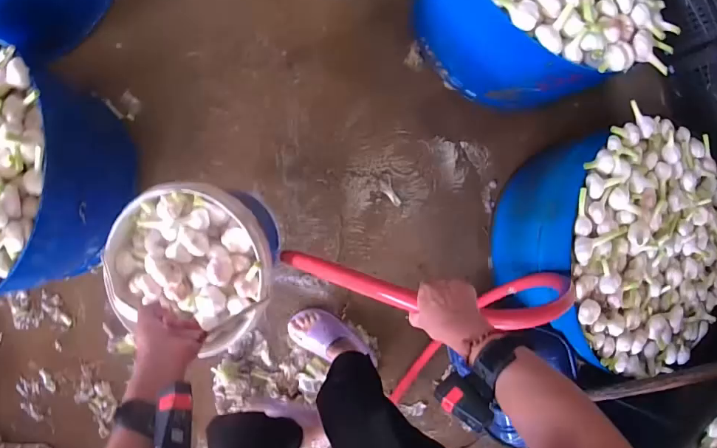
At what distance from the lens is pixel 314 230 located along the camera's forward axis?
3.995 feet

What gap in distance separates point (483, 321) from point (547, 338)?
20.14 inches

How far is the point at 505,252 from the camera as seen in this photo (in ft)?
3.824

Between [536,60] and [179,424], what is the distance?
0.897 metres

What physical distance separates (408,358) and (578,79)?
850 mm

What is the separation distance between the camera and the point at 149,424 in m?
0.359

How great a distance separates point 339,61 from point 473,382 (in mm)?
986

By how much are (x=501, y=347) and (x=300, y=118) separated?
910 mm

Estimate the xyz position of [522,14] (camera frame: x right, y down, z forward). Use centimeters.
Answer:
(33.9, -38.6, 77.3)

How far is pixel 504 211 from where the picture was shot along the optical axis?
3.934ft

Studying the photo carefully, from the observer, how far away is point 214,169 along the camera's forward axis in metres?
1.181

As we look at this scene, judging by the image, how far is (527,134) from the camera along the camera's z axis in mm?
1287

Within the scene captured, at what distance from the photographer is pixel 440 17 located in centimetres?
105.7

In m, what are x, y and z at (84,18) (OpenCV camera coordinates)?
(-0.793, -0.621, 1.070)

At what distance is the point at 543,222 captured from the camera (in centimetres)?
99.4

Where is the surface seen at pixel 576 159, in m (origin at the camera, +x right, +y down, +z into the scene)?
(0.558, -0.146, 1.041)

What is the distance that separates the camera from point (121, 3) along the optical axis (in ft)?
3.751
